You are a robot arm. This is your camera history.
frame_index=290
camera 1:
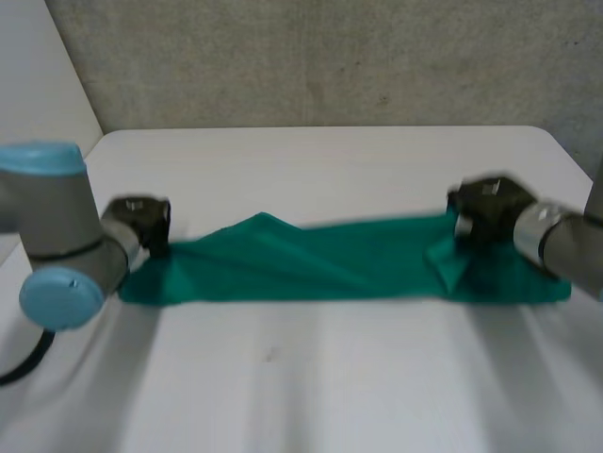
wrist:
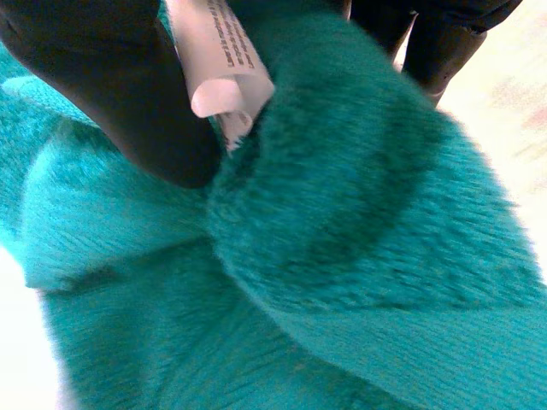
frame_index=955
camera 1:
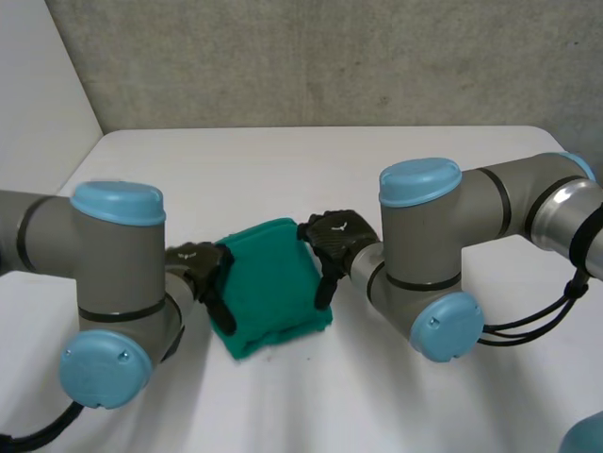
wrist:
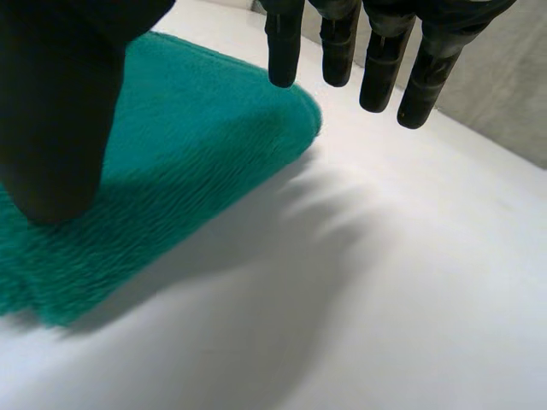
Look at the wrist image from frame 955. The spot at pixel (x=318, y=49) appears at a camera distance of 67.9 cm.
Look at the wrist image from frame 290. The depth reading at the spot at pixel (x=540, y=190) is 51.0 cm.
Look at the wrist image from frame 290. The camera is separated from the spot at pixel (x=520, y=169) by 51.5 cm.
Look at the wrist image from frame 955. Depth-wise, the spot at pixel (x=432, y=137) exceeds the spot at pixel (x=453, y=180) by 10.3 cm.
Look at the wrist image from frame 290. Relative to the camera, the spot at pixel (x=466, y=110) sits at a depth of 52.9 cm.
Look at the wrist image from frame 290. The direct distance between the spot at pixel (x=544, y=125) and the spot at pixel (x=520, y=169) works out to 7.0 cm.
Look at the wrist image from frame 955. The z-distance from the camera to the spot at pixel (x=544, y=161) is 50.5 cm.
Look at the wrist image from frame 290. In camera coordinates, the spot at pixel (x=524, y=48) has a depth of 46.9 cm.
